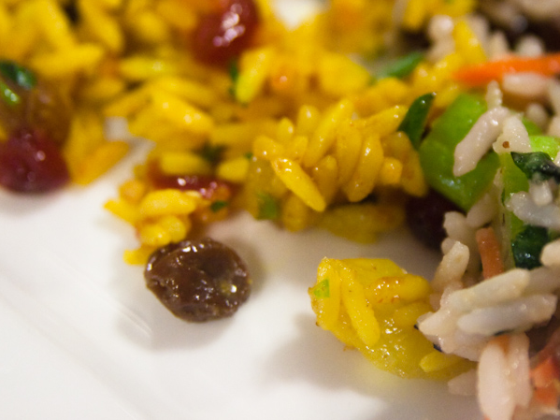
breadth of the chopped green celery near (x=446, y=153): 1.0 cm
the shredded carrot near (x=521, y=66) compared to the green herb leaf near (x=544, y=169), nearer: the green herb leaf
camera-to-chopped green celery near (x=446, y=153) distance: 12.8 cm
